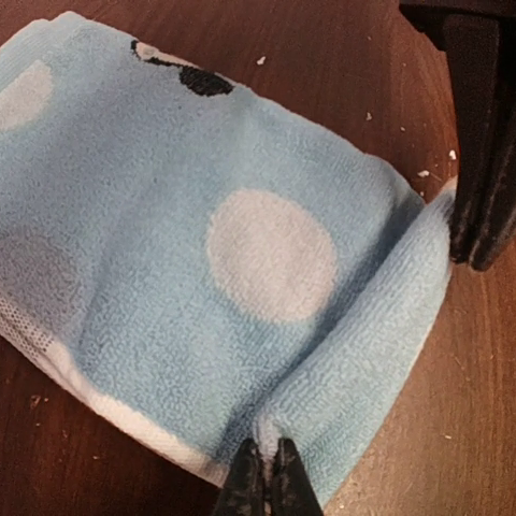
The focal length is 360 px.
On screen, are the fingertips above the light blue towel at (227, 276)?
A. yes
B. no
B
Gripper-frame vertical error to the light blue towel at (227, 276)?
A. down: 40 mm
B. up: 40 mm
B
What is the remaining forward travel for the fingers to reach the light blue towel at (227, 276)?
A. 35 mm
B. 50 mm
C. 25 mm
A
